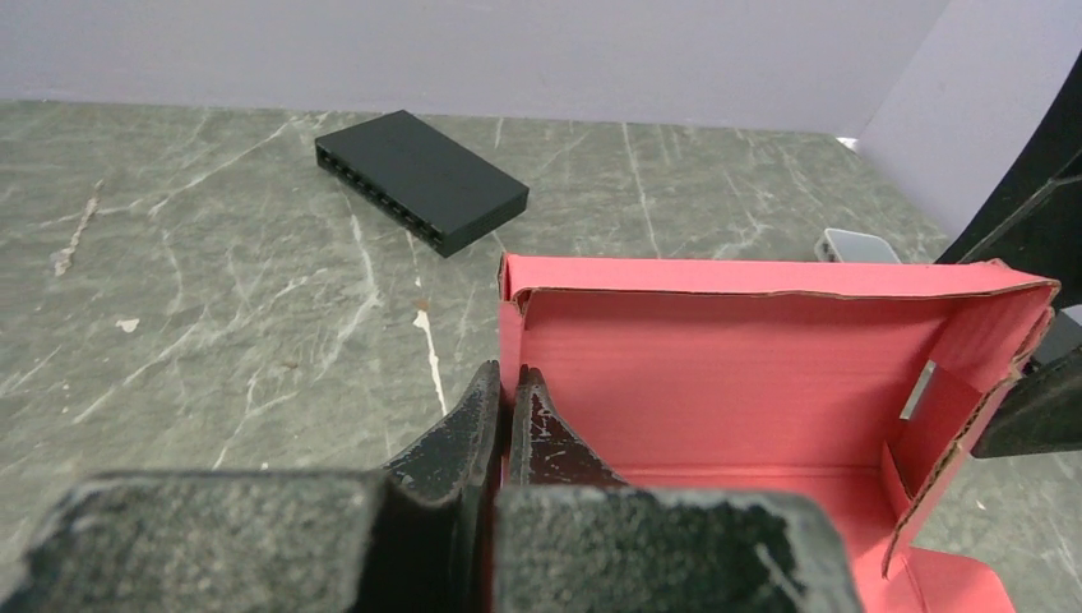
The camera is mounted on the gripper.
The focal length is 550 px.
How long is the black box located at (x=422, y=178) in reality, in cm?
About 16.3 centimeters
between the paper box located at (x=730, y=369) and the black box located at (x=422, y=178) which is further from camera
The black box
